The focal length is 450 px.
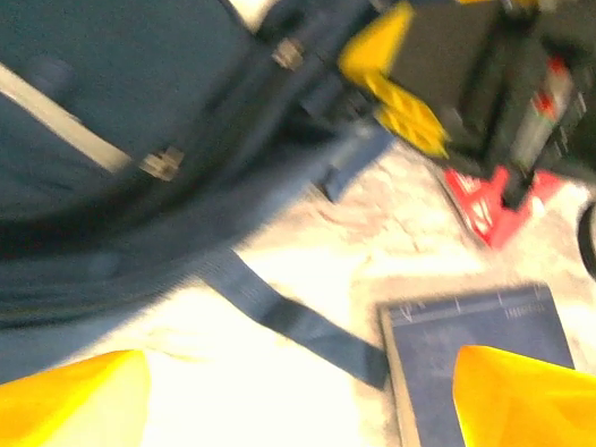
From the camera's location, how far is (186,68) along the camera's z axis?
0.680 ft

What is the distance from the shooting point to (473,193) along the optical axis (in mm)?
377

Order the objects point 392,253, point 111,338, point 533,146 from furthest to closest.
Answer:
point 392,253, point 111,338, point 533,146

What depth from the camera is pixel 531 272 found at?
40.0cm

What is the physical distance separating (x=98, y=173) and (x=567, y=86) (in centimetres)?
17.9

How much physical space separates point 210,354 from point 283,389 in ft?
0.164

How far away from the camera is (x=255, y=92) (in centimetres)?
20.7

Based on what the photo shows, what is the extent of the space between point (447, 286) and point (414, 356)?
7.1 centimetres

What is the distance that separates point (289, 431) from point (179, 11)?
0.773ft

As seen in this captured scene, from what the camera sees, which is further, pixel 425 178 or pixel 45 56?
pixel 425 178

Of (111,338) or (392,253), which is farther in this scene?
(392,253)

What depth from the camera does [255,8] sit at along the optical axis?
227 millimetres

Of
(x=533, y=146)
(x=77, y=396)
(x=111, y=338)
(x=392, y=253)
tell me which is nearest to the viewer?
(x=77, y=396)

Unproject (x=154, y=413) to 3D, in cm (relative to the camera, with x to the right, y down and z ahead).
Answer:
(-7.4, 9.8, 23.1)

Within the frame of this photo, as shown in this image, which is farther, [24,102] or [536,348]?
[536,348]

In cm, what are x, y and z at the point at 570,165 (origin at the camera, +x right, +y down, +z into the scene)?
(10.8, -2.3, 17.5)

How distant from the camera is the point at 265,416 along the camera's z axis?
0.846ft

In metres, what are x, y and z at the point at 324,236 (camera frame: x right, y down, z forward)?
(0.018, 0.009, 0.308)

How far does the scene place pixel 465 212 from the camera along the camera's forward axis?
0.372 meters

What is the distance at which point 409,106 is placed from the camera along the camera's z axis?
190mm

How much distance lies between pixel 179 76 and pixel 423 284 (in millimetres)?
231

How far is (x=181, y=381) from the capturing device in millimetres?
241

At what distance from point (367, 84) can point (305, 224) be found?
0.401ft
